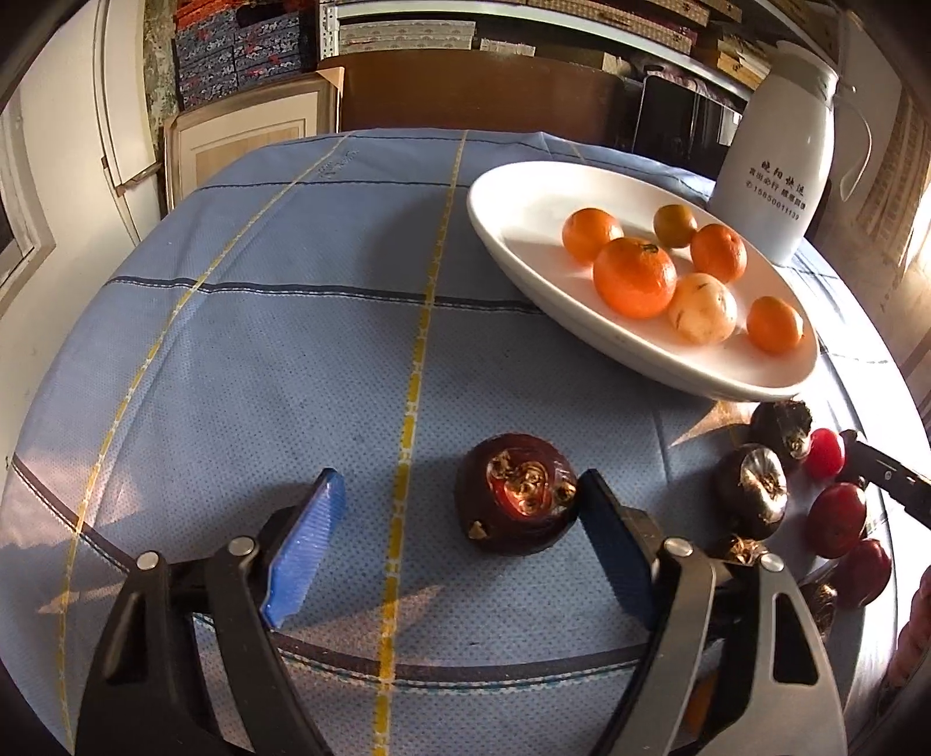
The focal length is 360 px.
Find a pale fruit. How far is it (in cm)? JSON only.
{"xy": [703, 308], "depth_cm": 15.0}
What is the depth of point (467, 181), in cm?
29.4
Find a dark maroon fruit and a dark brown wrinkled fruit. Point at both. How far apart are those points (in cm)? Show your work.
Dark maroon fruit: at (767, 429), depth: about 12.6 cm
Dark brown wrinkled fruit: at (515, 484), depth: about 10.4 cm
Offset in the image plane: about 13.3 cm
Depth offset = 12.6 - 10.4 = 2.2 cm
Distance = sqrt(offset in the image plane^2 + depth offset^2) = sqrt(13.3^2 + 2.2^2) = 13.5 cm
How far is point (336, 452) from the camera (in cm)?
12.8
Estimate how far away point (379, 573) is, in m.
0.103
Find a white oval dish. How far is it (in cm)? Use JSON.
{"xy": [522, 206], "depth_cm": 23.1}
